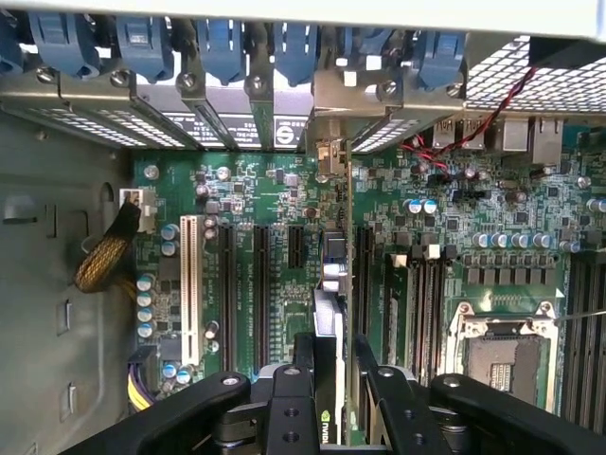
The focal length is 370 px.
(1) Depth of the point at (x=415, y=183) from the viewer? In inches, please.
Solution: 9.0 inches
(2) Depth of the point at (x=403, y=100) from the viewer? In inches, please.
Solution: 4.5 inches
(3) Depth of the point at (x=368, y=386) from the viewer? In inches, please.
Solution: 4.1 inches
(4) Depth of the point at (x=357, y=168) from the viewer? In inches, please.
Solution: 8.9 inches
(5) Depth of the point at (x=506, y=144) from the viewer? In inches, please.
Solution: 8.0 inches
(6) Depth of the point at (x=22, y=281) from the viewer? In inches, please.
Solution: 5.3 inches
